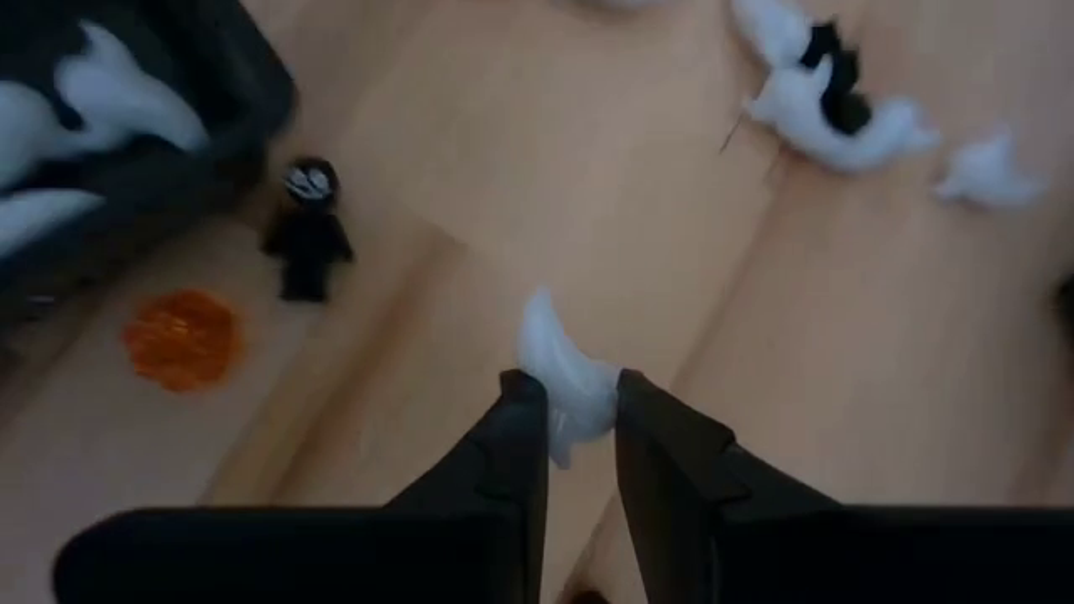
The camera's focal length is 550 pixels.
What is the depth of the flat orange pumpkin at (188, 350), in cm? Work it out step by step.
Real span ≈ 2.4 cm
Edges: (169, 293), (202, 388)
Span in pixels = sqrt((202 - 169)^2 + (388 - 293)^2) = 101 px
Distance from the camera = focal length * real span / span in pixels = 550 * 2.4 / 101 = 13.1 cm
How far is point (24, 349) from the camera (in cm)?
12.4
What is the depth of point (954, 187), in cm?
18.0
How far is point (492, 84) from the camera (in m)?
0.152
